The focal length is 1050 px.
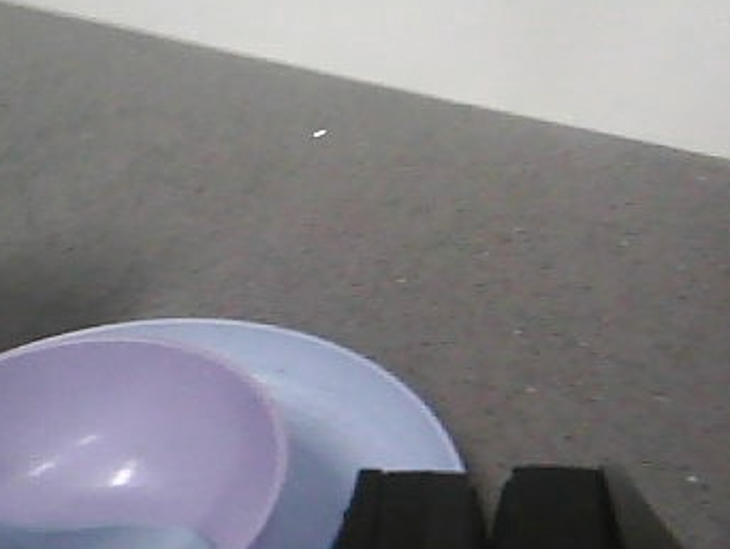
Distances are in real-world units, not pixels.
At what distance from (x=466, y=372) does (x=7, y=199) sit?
0.28 metres

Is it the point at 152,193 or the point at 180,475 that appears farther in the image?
the point at 152,193

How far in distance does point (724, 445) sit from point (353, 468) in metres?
0.15

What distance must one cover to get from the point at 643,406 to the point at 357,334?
0.13 metres

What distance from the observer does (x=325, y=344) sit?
43.7cm

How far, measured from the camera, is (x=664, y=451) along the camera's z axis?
1.392 ft

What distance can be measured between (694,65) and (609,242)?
0.14 meters

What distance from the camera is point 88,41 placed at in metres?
0.78

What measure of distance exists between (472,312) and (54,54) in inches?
15.76

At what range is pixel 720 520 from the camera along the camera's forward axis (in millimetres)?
393

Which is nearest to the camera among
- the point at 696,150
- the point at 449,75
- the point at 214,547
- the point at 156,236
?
the point at 214,547

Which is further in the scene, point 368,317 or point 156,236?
point 156,236

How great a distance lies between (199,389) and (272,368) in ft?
0.20

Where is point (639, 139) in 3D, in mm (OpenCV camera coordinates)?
(175, -86, 663)

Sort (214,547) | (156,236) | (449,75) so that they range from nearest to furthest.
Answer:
(214,547) → (156,236) → (449,75)

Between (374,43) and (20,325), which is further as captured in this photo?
(374,43)

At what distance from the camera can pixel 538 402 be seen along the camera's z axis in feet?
1.48

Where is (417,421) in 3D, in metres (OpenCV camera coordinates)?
(0.020, 0.056, 0.404)

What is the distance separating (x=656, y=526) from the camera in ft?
0.32

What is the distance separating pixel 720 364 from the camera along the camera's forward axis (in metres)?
0.47

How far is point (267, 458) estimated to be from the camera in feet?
1.15

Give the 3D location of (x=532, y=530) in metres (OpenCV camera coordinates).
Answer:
(0.016, 0.025, 0.102)

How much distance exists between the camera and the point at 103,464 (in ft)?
1.29
